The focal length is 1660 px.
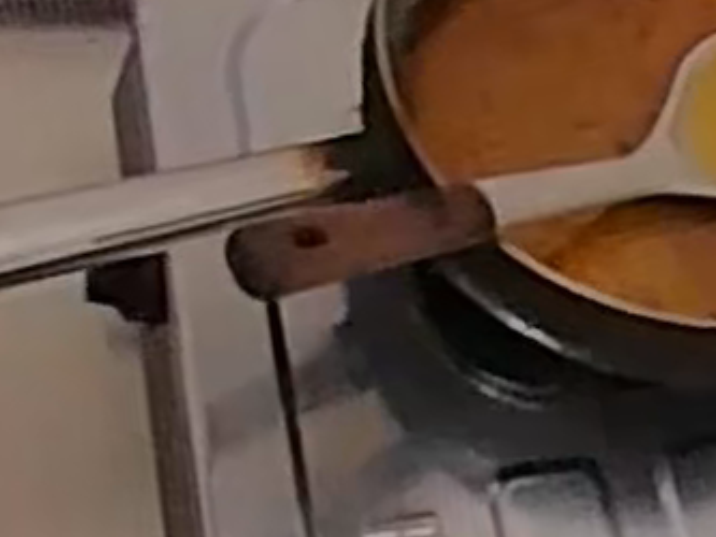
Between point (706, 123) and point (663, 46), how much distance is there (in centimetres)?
4.3

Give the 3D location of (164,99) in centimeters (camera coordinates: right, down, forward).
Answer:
(-9.3, -8.2, 80.0)

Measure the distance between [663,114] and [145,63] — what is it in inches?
9.91

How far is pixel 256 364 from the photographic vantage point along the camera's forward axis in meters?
0.812

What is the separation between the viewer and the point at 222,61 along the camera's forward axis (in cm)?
79.8

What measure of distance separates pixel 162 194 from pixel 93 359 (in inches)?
10.86

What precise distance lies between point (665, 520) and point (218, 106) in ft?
0.947

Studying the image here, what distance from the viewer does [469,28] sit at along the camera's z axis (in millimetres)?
710

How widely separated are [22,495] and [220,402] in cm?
11.8

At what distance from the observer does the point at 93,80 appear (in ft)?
3.236

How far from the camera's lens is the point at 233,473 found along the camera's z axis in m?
0.807

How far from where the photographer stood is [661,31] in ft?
2.398

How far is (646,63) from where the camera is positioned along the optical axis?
72.4cm

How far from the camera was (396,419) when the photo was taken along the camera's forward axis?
0.801 m

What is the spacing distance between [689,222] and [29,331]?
342mm

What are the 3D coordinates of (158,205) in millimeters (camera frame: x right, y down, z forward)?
(-71, -22, 587)

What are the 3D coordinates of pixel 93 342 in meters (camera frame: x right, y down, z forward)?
(-0.134, 0.038, 0.845)

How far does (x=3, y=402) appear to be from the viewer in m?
0.846
